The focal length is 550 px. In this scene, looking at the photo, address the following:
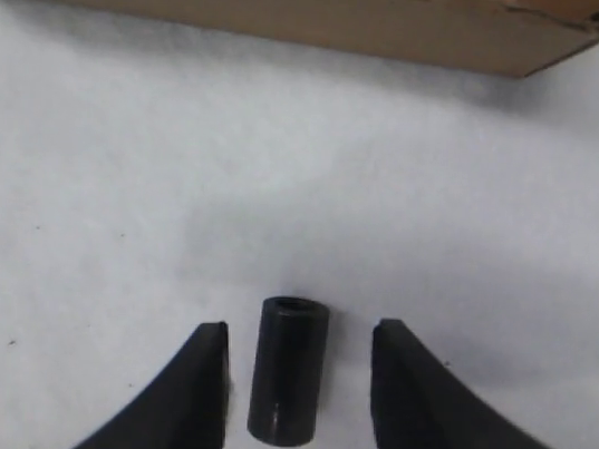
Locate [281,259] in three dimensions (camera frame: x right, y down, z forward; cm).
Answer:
(-0.5, 1.0, 15.5)

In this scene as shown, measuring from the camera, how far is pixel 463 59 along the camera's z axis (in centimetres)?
13.2

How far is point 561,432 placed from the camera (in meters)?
0.16

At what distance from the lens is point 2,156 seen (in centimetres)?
15.6

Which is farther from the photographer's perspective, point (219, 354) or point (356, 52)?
point (356, 52)

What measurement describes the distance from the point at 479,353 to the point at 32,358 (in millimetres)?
128

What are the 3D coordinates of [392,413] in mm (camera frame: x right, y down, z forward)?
(16, 34, 99)

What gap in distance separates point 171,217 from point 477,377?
0.10m

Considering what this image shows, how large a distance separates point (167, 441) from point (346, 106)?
0.337ft

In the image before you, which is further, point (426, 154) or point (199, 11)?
point (426, 154)

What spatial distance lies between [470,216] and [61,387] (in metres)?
0.13

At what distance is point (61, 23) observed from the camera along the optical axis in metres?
0.15

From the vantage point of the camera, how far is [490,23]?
0.329 ft

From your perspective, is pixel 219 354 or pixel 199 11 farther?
pixel 199 11

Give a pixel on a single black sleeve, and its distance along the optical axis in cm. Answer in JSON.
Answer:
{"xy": [288, 372], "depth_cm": 14.3}

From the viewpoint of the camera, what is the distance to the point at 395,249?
153 mm

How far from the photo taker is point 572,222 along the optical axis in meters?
0.15

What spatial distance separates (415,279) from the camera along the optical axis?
0.15m
